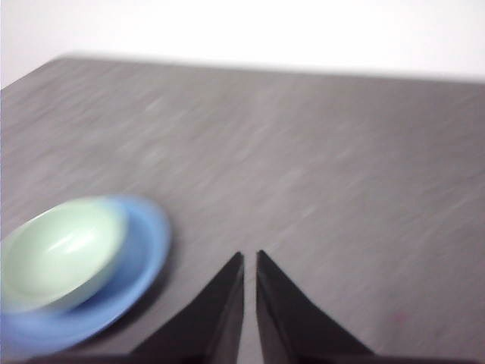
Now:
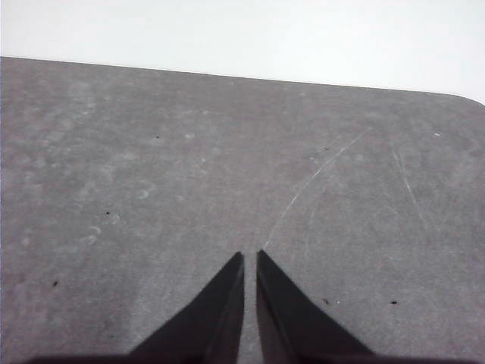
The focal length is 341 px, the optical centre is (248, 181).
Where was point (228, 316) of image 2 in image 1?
on the gripper
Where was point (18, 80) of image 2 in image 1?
[211, 95]
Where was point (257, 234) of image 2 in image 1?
[393, 263]
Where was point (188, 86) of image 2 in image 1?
[342, 96]
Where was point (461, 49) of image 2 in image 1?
out of view
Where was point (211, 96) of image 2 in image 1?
[364, 108]
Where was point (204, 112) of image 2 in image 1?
[356, 129]
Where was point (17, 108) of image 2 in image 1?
[215, 126]
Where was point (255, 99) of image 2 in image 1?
[406, 111]
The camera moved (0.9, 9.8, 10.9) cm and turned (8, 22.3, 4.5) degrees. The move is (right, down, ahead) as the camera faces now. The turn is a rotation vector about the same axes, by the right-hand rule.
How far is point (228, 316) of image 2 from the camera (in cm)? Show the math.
Same point in image 1: it moves with the camera, so can't triangulate
Depth ≈ 8.5 cm
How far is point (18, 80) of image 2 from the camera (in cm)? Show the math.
Same point in image 1: (211, 95)
Lens distortion: small
Corrected for the turn = (211, 95) rotated by (-8, -22.3, -4.5) degrees = (60, 146)
Disparity in y = 146 − 80 = 66 px
Pixels from centre = 146 − 181 = -35 px
Depth = (focal length × move down − pixels from centre × move ahead) ÷ disparity = (341 × 9.8 − (-35) × 10.9) ÷ 66 = (3341.8 − (-381.5)) ÷ 66 = 3723.3 ÷ 66 = 56.4 cm
